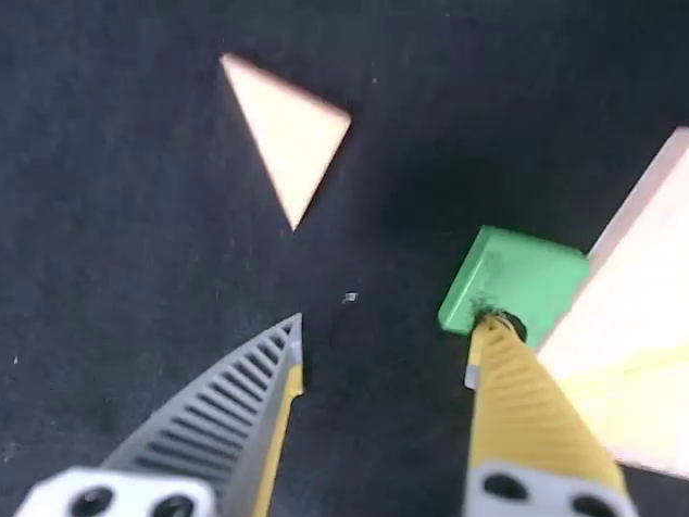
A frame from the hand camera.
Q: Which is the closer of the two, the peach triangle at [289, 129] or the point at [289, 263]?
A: The peach triangle at [289, 129].
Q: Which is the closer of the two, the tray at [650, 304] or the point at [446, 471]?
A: The tray at [650, 304].
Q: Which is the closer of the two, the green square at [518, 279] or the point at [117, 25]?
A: The point at [117, 25].
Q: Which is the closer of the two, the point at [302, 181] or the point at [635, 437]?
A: The point at [302, 181].
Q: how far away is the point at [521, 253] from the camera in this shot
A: About 0.140 metres.
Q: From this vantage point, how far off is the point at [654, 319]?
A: About 0.160 metres.
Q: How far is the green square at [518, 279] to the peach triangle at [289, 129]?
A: About 0.078 metres.
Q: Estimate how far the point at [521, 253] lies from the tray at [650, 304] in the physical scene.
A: About 0.051 metres.
